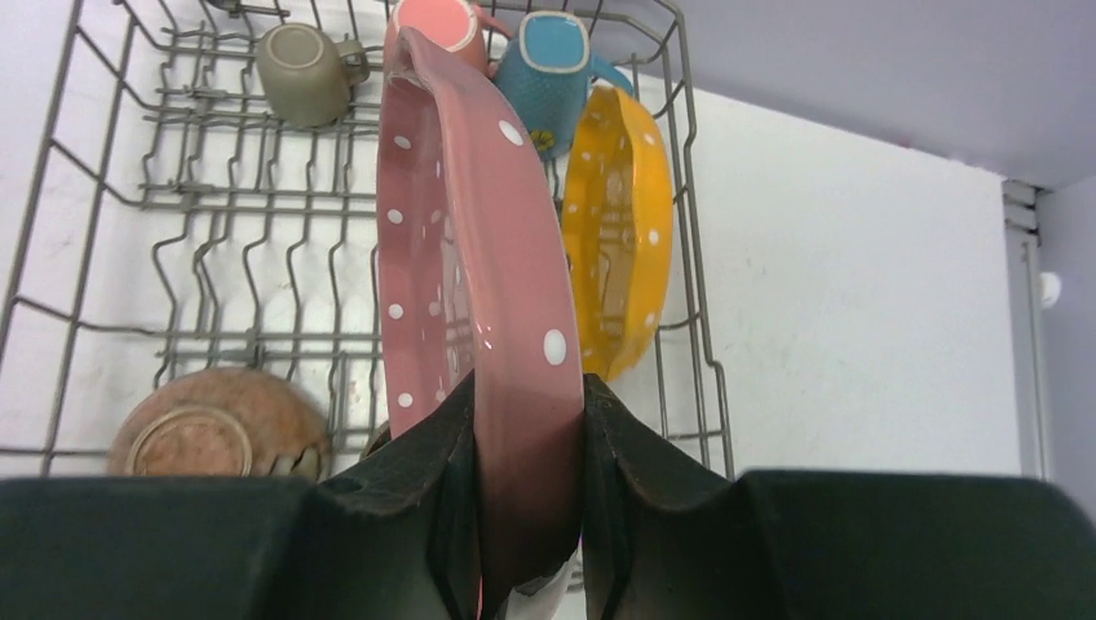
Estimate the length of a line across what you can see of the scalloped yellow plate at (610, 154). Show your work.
True size: about 16.7 cm
Edges: (612, 379), (620, 90)
Apparent size = sqrt((620 - 612)^2 + (379 - 90)^2) = 289 px
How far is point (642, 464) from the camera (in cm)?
8.3
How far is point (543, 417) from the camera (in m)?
0.106
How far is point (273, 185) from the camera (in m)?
0.448
